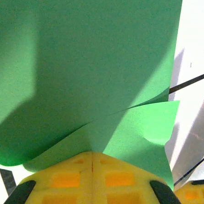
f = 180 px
Distance from the fingertips to the paper at (69,66): 0.051 m.
